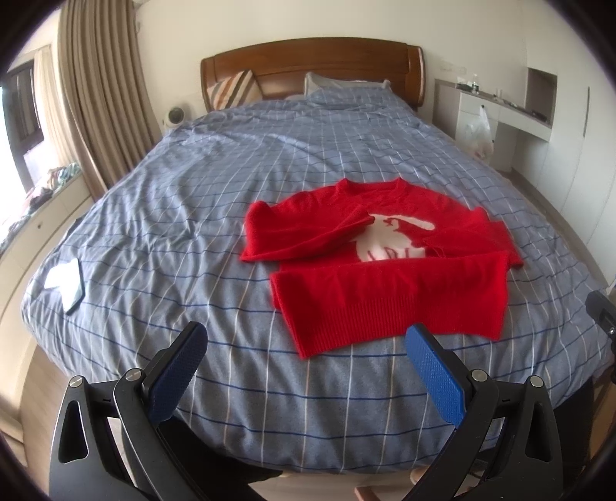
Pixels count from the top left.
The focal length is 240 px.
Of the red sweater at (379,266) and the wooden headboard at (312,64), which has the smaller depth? red sweater
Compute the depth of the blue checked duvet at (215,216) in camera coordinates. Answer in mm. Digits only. 460
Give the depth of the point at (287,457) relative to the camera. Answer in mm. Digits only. 197
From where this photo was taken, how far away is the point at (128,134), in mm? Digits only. 1484
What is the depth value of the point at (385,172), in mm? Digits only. 556
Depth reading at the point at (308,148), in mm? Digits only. 706
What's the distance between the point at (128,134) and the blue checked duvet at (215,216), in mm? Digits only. 2005
